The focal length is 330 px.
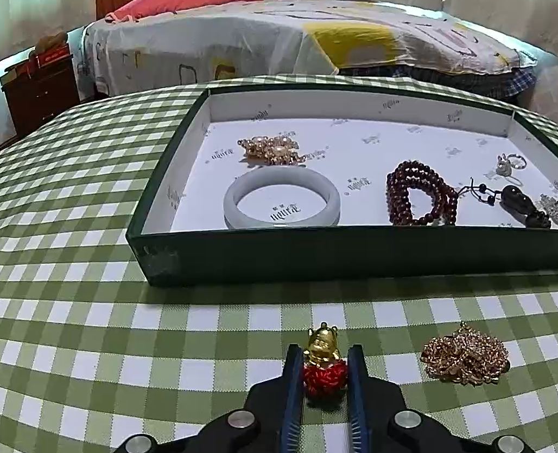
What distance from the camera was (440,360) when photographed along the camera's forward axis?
4.73 inches

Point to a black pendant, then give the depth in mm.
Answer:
(521, 202), 194 mm

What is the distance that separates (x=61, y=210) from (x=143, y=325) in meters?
0.146

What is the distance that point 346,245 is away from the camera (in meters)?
0.143

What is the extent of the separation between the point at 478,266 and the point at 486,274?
1.2 cm

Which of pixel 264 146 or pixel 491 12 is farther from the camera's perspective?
pixel 491 12

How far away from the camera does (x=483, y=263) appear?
15.5 centimetres

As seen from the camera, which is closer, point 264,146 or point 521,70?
point 264,146

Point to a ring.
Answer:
(509, 164)

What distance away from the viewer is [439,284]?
15.7cm

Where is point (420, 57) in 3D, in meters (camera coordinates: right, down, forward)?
(0.307, -0.407, 0.657)

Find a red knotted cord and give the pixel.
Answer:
(325, 381)

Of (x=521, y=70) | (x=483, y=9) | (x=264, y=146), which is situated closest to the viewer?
(x=264, y=146)

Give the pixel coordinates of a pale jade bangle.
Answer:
(283, 200)

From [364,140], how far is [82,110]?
490mm

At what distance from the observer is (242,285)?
0.161 m

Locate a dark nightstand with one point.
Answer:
(40, 91)

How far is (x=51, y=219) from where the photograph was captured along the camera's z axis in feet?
0.709

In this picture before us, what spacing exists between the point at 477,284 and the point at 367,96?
217 millimetres

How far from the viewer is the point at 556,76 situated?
109.3cm

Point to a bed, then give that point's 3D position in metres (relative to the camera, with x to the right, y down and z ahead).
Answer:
(299, 37), at (0.022, -0.311, 0.483)

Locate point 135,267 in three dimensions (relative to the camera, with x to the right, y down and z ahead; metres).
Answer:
(-0.081, 0.020, 0.174)

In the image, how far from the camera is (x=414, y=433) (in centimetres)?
6.2
